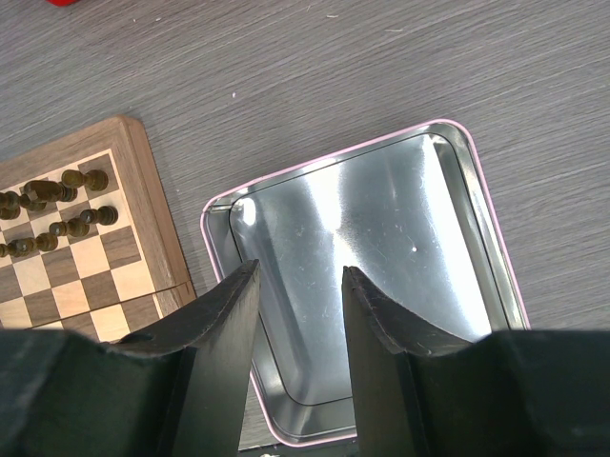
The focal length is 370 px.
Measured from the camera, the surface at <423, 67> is 27.2 centimetres away.
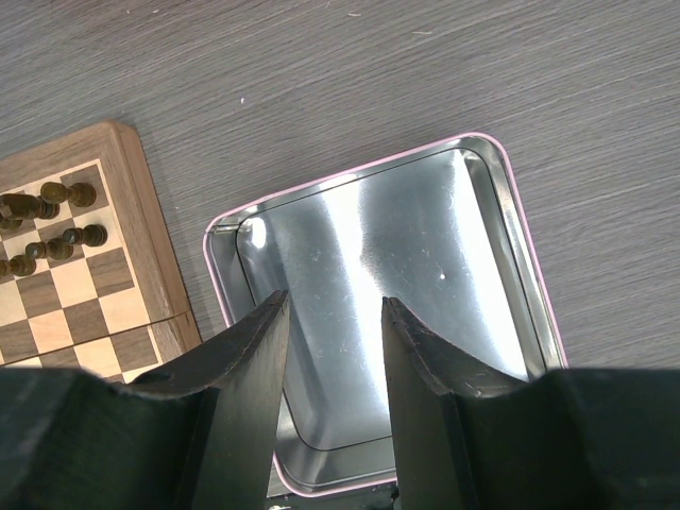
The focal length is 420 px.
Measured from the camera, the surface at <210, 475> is 6.5 centimetres away.
